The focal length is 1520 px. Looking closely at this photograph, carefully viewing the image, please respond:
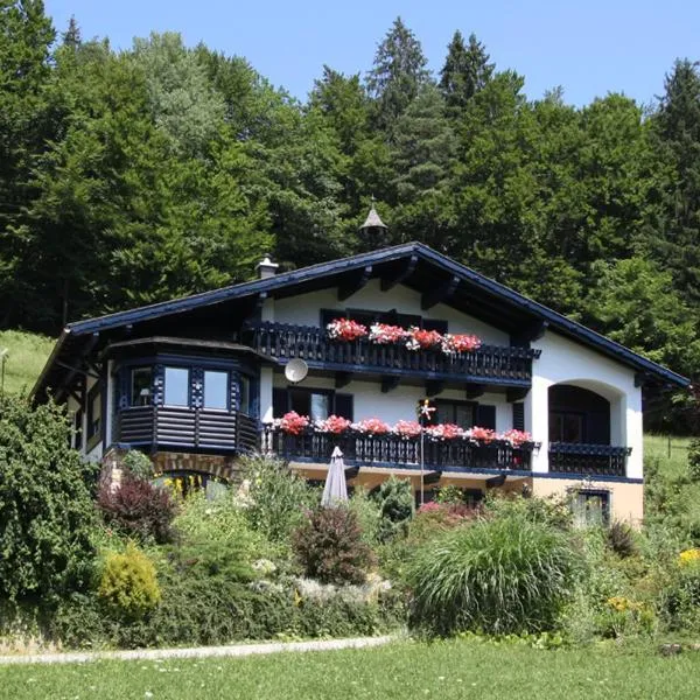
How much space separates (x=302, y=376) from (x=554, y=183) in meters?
34.4

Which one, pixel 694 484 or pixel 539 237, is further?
pixel 539 237

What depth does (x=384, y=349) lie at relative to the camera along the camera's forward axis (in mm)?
37031

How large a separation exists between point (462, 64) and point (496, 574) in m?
58.1

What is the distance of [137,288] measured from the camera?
58.3 m

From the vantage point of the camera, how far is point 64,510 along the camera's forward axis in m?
21.1

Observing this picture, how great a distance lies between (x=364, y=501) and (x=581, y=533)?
16.4 ft

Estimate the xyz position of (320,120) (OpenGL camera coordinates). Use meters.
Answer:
(-1.39, 10.67, -71.00)

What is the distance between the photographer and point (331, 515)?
23.7 m

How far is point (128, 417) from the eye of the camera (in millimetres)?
33531

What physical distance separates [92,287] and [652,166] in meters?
25.4

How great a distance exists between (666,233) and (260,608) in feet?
152

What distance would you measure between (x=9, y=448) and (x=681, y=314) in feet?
136

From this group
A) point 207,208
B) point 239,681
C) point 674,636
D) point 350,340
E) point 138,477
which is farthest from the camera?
point 207,208

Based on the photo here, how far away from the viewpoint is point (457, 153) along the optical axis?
69750mm

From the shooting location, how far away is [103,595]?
21.0 meters

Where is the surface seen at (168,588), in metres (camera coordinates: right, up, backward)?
(-2.58, -3.40, -21.70)

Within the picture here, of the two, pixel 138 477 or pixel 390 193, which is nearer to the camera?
pixel 138 477

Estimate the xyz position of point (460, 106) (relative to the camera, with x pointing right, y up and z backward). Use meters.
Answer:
(5.38, 11.87, -74.38)

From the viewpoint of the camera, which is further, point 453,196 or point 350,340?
point 453,196

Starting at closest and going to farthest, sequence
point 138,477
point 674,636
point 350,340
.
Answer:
point 674,636
point 138,477
point 350,340

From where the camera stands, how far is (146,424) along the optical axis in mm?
33281

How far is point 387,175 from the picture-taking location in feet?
224
